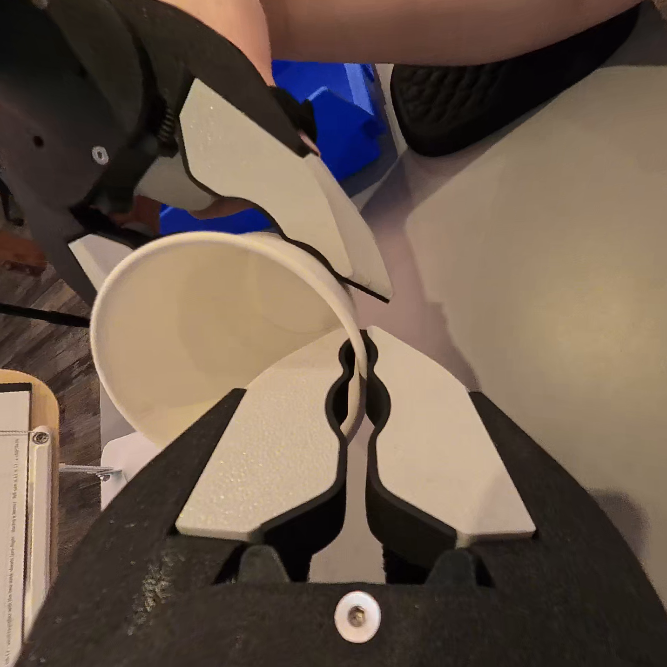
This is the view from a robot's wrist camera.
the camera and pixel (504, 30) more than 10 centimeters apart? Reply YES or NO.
YES.
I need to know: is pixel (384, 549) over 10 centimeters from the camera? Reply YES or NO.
YES.
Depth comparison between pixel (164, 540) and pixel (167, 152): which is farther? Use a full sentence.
Of pixel (164, 540) and pixel (167, 152), the more distant from the viewpoint is pixel (167, 152).
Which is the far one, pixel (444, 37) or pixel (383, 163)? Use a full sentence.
Comparing how far pixel (444, 37) and pixel (383, 163) are from the camera, the farther is pixel (383, 163).
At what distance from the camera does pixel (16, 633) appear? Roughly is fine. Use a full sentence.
Pixel (16, 633) is at a depth of 32 centimeters.
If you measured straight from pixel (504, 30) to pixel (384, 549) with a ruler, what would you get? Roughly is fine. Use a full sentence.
Between pixel (504, 30) and pixel (384, 549), the distance is 38 centimeters.
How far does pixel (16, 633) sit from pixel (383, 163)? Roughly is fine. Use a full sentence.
The segment joining pixel (383, 163) and pixel (16, 633) has a length of 52 centimeters.
